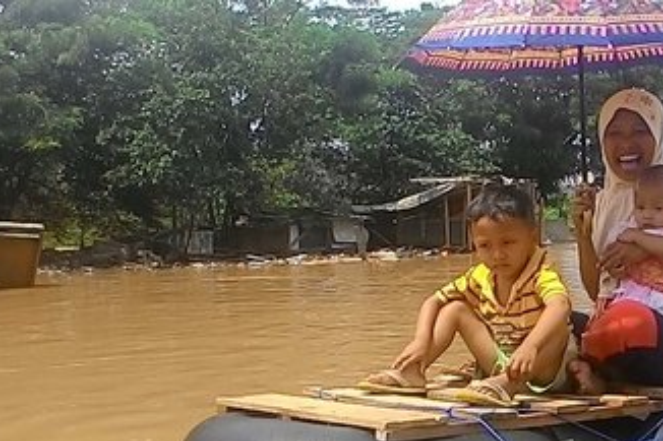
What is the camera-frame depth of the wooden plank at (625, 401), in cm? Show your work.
Edges: (599, 400), (650, 402)
Physical span across the line of sight ~ 16.5 cm
Apparent span = sqrt((650 - 599)**2 + (402 - 400)**2) = 51 px
Focal length ~ 1270 px
Distance from the camera = focal length * physical span / apparent span = 1270 * 16.5 / 51 = 410.9 cm
